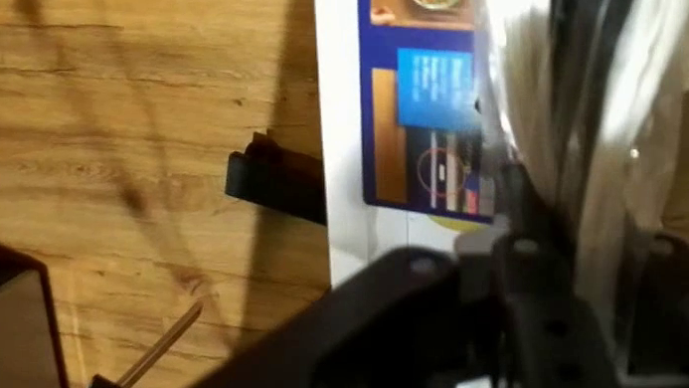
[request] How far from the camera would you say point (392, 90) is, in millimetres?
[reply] That's 250 mm.
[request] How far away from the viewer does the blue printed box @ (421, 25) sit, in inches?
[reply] 9.3 in from the camera.
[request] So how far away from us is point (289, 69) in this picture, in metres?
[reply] It's 1.169 m away.
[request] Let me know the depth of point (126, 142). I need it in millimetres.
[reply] Close to 1349 mm.
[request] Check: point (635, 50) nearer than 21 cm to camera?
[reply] Yes
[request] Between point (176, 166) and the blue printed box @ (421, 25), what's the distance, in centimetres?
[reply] Around 113.7 cm.
